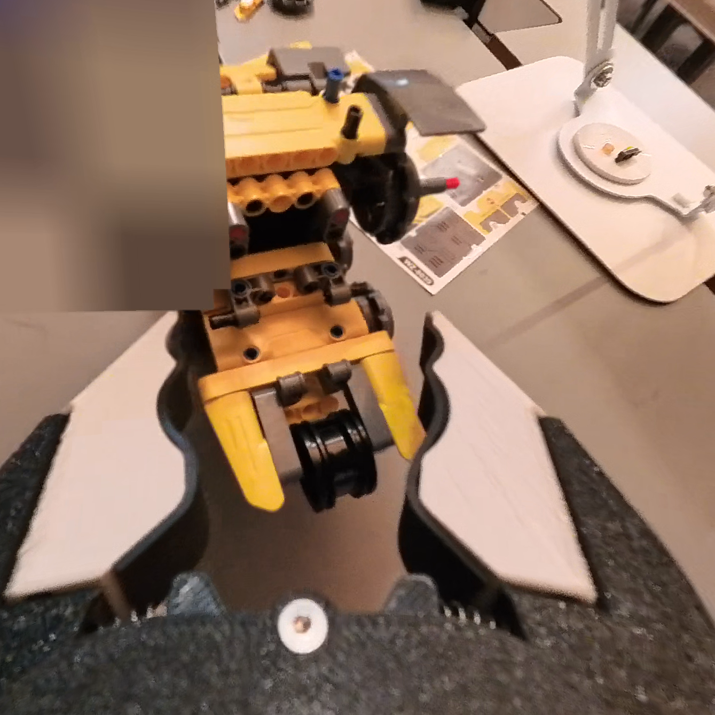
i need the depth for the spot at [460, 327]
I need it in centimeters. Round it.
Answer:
The depth is 26 centimeters.
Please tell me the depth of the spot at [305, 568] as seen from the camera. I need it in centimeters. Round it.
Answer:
19 centimeters, roughly.
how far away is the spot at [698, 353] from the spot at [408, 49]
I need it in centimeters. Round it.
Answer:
Just about 32 centimeters.
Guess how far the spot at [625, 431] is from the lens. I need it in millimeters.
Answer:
Depth: 258 millimeters.
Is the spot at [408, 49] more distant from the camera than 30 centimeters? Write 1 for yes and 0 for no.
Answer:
1
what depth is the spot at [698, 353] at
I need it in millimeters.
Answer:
The spot at [698, 353] sits about 296 millimeters away.
